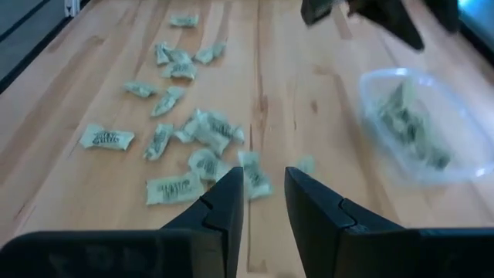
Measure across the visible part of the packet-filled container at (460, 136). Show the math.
True span ≈ 18.3 cm
Edges: (380, 70), (466, 179)
Span in the image = √((466 − 380)² + (179 − 70)²) = 139 px
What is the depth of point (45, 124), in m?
0.319
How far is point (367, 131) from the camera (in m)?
0.300
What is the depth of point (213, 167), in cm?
26.5
